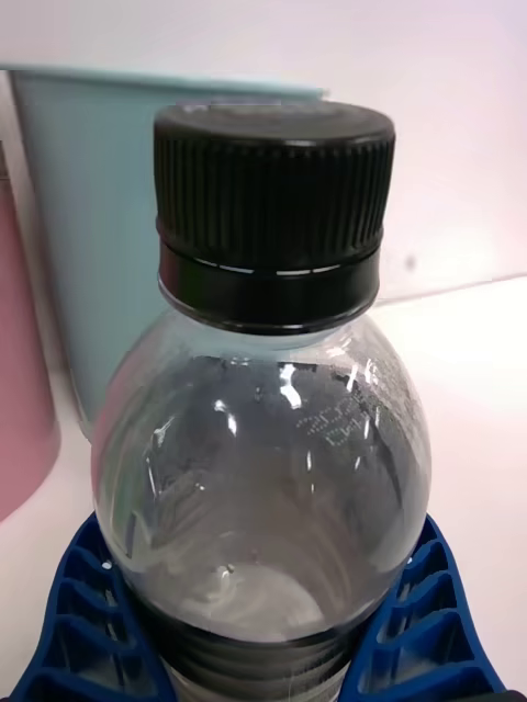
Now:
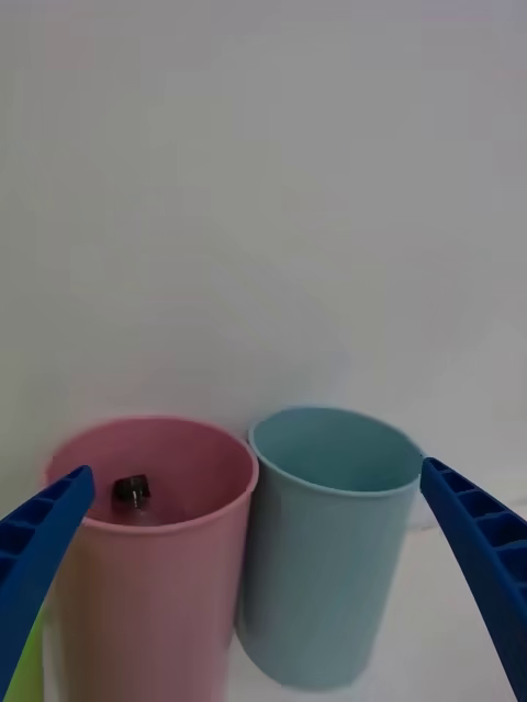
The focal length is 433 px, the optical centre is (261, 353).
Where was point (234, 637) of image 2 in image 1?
[77, 428]
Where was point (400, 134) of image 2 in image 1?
out of view
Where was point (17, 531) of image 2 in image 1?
on the gripper
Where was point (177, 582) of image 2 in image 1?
out of view
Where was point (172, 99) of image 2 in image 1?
out of view
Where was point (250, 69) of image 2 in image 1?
out of view
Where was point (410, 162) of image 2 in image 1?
out of view
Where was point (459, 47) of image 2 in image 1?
out of view
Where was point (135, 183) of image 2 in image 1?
out of view
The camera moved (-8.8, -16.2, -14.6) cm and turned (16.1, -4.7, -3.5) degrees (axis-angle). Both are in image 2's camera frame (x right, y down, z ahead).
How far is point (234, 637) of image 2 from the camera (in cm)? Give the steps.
Match in image 1: (77, 428)
Lens distortion: small
With the camera's turn undone = (77, 428) rotated by (-16.1, 4.7, 3.5) degrees = (95, 547)
Parallax in x = 95 - 234 = -139 px
Pixels from centre = 95 - 261 = -166 px
Depth = (focal length × move right - pixels from centre × move ahead) / parallax = (433 × (-8.8) - (-166) × (-14.6)) / (-139) = (-3810.4 - 2423.6) / (-139) = -6234 / (-139) = 44.8 cm
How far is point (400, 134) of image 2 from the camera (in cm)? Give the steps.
Match in image 1: out of view, so can't triangulate
Depth ≈ 43.1 cm
